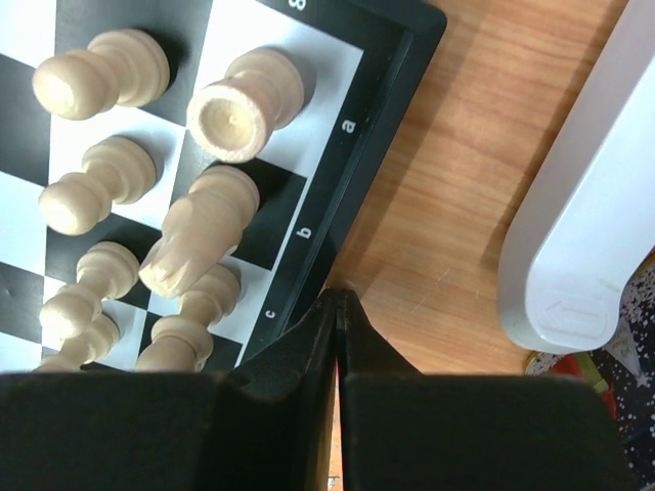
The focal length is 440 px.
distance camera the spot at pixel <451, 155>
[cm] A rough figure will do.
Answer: approximately 12cm
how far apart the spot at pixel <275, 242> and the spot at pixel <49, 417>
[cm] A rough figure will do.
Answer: approximately 10cm
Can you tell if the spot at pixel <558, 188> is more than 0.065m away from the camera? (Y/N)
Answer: Y
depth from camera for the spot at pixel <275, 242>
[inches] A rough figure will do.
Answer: approximately 5in
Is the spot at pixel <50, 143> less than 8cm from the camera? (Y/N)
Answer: N
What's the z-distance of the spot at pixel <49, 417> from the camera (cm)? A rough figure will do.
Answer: approximately 3cm
